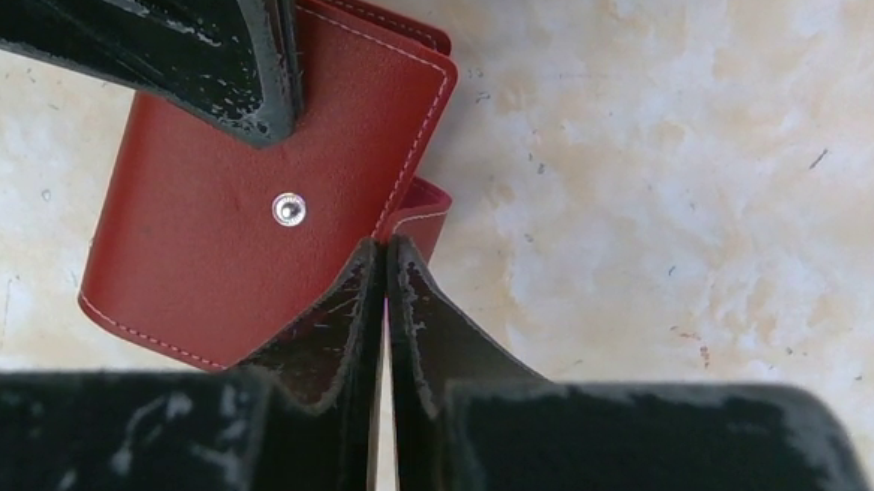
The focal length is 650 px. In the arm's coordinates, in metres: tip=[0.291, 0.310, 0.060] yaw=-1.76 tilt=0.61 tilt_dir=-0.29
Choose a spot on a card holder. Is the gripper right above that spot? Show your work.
Card holder: pixel (234, 225)
Spot straight below the gripper: (384, 221)
Error right in the picture ≈ -0.038 m
Error up in the picture ≈ -0.002 m
Picture right, in the arm's axes = (cos(yaw), sin(yaw)) = (cos(-1.76), sin(-1.76)) = (-0.188, -0.982)
Picture up, in the arm's axes = (-sin(yaw), cos(yaw)) = (0.982, -0.188)
Move = error right × picture right + error up × picture up = -0.038 × (-0.188, -0.982) + (-0.002) × (0.982, -0.188) = (0.005, 0.038) m
New position = tip + move = (0.291, 0.310) + (0.005, 0.038) = (0.296, 0.348) m
Length of the move = √(0.005² + 0.038²) = 0.038 m
Lined up (within 0.02 m)? 0.038 ≥ 0.02, so no
